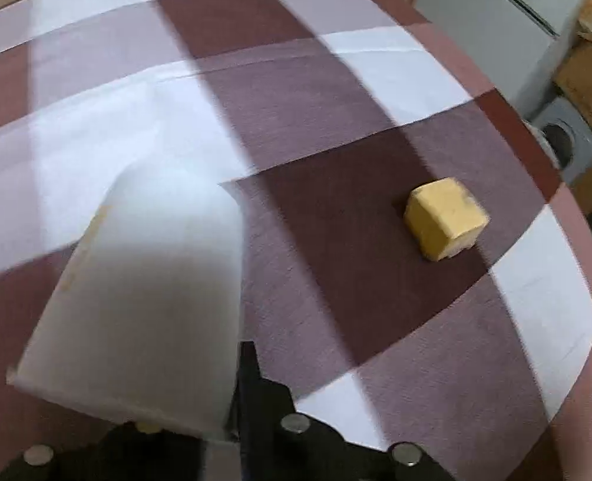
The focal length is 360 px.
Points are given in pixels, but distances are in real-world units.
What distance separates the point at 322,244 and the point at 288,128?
2.79 inches

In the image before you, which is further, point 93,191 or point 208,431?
point 93,191

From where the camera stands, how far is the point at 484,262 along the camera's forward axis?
0.614 feet

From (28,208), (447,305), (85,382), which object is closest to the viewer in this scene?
(85,382)

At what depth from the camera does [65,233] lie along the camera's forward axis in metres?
0.138

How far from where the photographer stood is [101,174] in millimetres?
155

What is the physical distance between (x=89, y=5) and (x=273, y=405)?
324 millimetres

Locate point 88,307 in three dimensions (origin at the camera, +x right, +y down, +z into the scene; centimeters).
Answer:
(-5.6, 1.8, 8.6)

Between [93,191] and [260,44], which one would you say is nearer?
[93,191]

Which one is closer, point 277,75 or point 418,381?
point 418,381

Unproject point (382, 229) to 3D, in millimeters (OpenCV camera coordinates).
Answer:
(43, -6, 178)

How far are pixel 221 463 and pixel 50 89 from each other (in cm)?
22.7

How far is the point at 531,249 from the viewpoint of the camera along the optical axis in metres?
0.204

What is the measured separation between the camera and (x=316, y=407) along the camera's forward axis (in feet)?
0.437

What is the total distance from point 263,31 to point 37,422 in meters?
0.275

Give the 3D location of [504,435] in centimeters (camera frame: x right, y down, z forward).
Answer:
(11.5, 9.6, 14.6)

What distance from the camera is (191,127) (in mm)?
179

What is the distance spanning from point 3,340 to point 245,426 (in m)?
0.113

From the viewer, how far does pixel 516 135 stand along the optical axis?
259mm

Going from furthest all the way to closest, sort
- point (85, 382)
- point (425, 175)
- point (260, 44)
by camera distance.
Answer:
point (260, 44) → point (425, 175) → point (85, 382)

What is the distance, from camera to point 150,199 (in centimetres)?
11.7

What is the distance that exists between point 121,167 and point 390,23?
0.278 metres

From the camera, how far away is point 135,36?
0.209 meters
